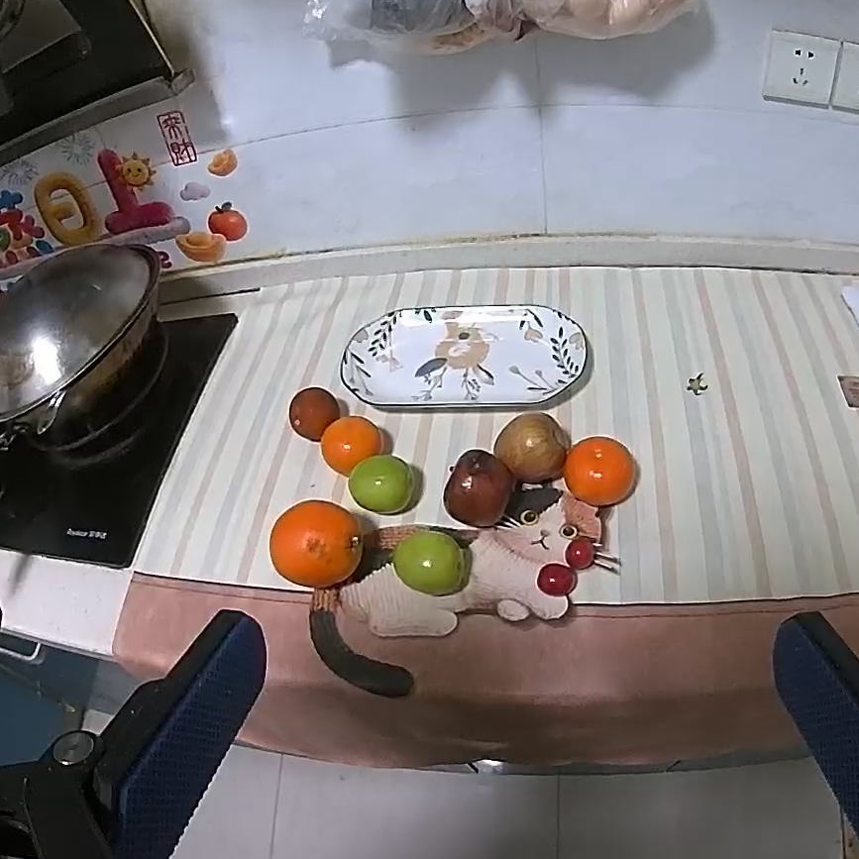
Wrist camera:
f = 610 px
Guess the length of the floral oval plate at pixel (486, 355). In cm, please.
28.1 centimetres.
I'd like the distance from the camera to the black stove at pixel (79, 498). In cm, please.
61.2 centimetres.
